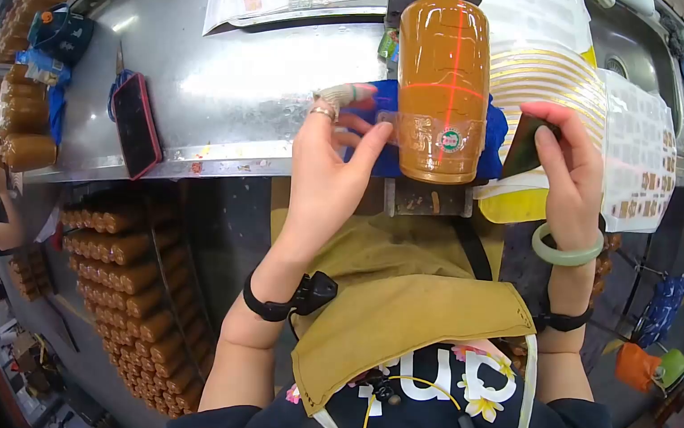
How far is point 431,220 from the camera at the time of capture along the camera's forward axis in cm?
44.1

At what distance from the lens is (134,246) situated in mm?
794

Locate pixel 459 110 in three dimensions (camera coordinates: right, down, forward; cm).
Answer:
(9.2, -8.1, 19.3)

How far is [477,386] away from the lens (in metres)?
0.17

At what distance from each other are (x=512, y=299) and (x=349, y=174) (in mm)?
178

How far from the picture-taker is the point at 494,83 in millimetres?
272

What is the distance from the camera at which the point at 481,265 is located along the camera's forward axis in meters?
0.39

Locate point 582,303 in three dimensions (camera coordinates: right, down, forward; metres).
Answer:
(0.248, 0.103, 0.196)

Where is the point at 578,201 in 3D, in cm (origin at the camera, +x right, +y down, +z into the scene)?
(18.0, -0.5, 15.4)

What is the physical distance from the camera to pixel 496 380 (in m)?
0.18

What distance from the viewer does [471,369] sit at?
0.621 feet

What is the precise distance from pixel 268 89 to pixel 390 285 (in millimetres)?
280

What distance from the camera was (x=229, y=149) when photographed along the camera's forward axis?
34.3 centimetres

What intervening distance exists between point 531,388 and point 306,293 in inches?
9.89

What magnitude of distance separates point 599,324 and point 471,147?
1883mm

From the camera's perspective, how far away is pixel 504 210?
31.2 cm
